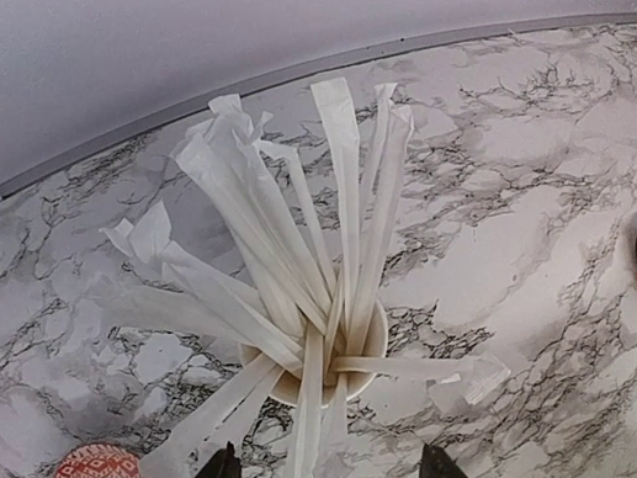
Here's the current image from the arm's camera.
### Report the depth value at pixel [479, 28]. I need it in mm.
462 millimetres

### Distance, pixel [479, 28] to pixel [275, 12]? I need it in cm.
26.4 centimetres

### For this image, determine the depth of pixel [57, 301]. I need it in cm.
36.8 centimetres

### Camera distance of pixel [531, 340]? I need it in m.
0.325 metres

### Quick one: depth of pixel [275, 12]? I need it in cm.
38.9 centimetres

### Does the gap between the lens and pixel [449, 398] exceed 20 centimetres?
yes

